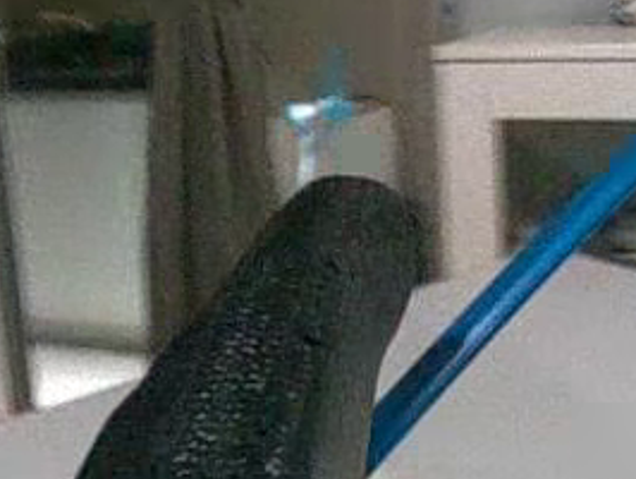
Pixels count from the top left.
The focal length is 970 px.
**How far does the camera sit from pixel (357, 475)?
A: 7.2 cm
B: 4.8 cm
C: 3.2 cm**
A

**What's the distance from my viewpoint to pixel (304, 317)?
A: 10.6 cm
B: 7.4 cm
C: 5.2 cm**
B

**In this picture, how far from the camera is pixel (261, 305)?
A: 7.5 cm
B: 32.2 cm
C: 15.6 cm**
A

